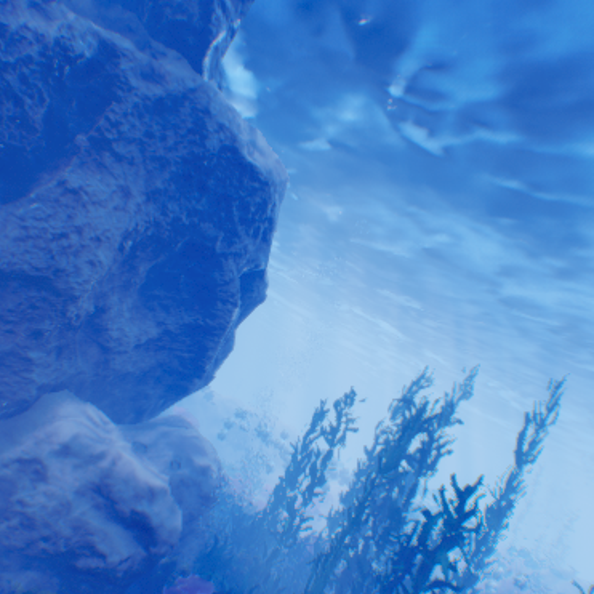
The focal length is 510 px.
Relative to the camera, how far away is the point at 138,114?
30.7ft

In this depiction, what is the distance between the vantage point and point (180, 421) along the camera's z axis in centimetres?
1299

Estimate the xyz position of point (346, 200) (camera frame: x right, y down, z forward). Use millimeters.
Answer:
(1897, -3588, 19992)

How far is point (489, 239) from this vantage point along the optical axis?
1672 cm

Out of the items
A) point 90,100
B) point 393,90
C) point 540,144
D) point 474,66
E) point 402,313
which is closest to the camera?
point 90,100

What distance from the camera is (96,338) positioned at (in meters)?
10.1

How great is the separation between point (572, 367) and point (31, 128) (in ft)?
78.2

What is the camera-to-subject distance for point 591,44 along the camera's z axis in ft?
28.7

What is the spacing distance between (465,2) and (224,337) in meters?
8.21

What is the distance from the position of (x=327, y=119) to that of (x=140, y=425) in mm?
9941

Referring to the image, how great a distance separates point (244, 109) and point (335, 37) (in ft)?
20.4

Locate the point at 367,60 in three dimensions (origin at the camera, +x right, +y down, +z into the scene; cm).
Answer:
(159, -529, 1204)

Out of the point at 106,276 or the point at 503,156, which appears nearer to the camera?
the point at 106,276

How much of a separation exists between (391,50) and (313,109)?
4.18m

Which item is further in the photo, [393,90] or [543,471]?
[543,471]

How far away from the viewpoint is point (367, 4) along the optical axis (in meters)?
10.6

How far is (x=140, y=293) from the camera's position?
11136mm

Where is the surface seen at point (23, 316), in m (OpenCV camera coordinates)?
(-4.55, 0.35, 8.51)

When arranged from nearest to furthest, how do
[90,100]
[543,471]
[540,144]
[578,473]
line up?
[90,100] → [540,144] → [578,473] → [543,471]

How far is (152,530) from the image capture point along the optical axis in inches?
345

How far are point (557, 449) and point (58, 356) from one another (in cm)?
4972

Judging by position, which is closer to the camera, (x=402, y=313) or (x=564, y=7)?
(x=564, y=7)

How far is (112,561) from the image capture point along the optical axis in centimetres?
818
